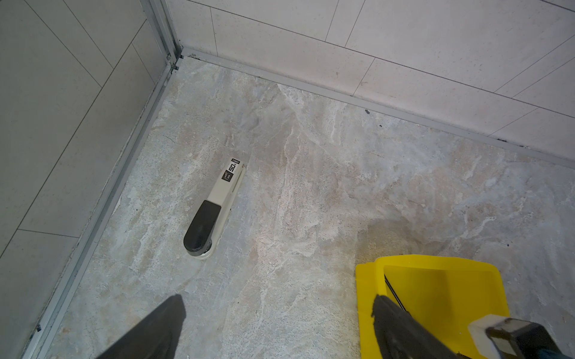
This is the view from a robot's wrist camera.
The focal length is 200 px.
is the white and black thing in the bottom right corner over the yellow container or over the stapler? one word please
container
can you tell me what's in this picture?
a cream and black stapler lies on a marbled grey-beige surface near a yellow container, with pale panelled walls behind and dark gripper fingers at the bottom edge.
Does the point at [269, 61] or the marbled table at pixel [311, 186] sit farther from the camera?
The point at [269, 61], it's more distant.
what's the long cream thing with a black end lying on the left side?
a stapler
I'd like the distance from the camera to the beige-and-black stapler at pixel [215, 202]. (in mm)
Depth: 272 millimeters.
